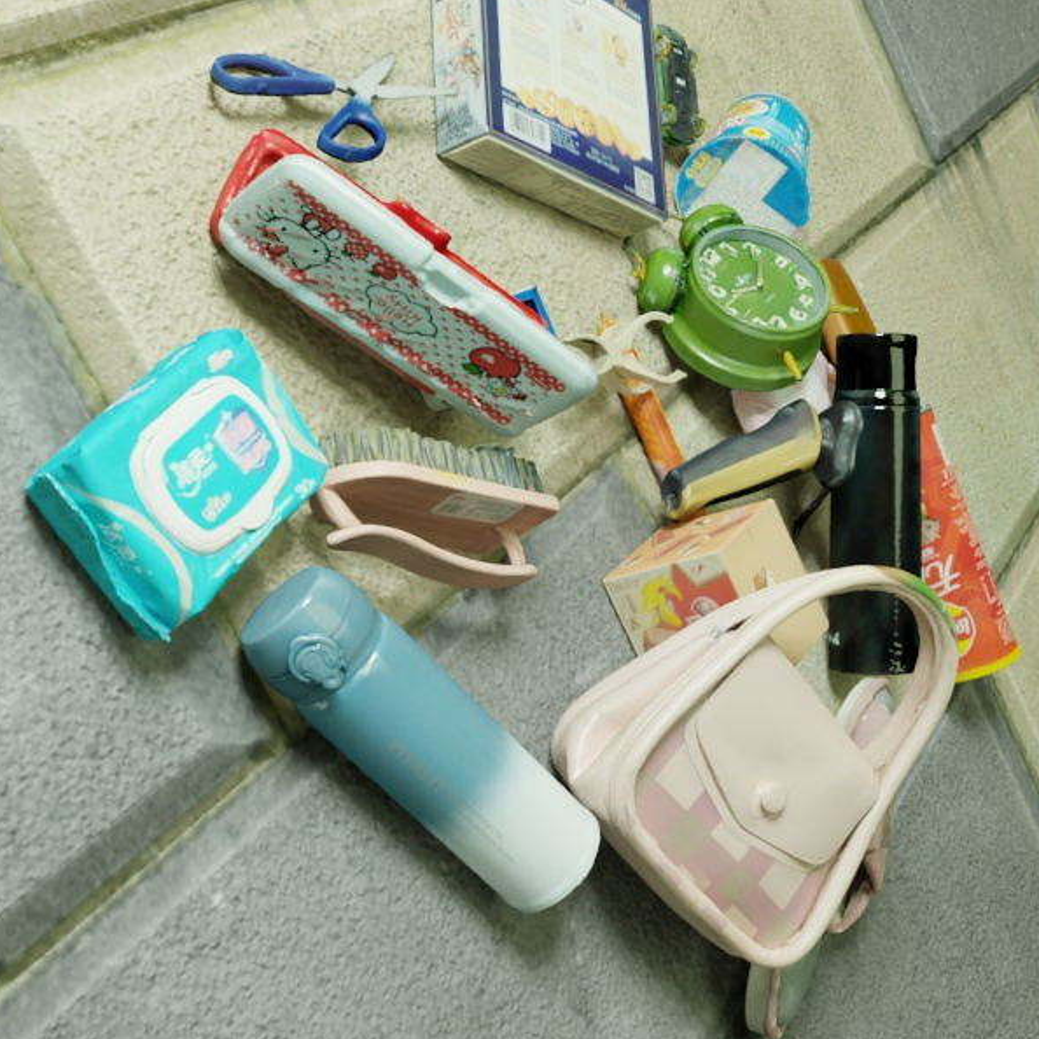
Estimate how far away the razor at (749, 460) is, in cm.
106.6
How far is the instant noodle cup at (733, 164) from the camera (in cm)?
119.1
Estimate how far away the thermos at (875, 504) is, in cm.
117.1
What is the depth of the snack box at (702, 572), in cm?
99.8
